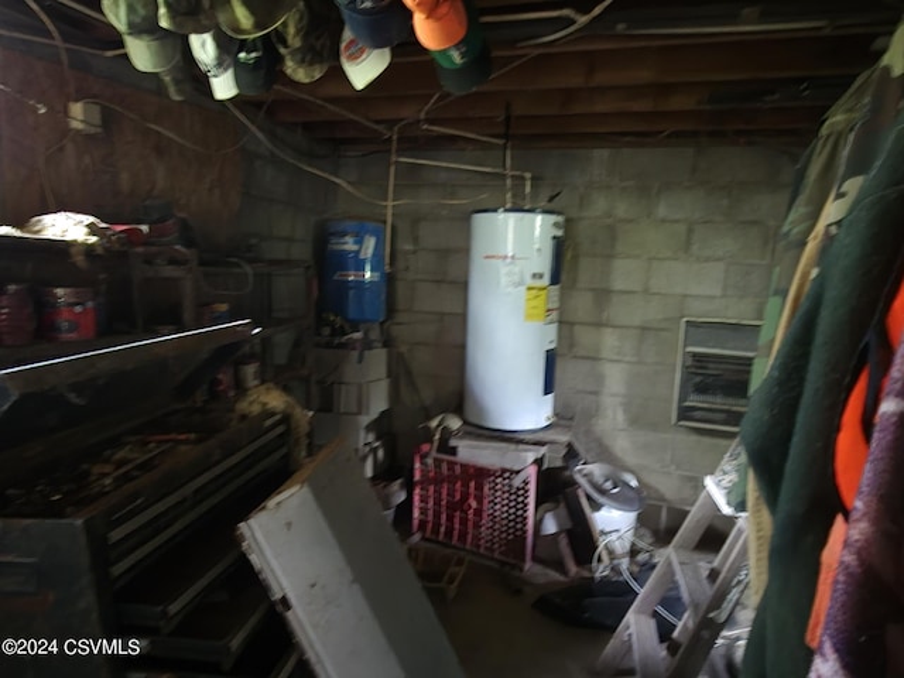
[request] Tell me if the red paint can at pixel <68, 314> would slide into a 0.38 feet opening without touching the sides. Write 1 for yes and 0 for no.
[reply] 0
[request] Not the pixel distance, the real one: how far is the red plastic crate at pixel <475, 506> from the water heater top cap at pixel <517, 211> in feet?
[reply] 5.0 feet.
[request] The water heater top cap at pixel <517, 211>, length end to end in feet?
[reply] 1.5 feet.
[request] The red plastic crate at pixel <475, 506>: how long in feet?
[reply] 2.2 feet.
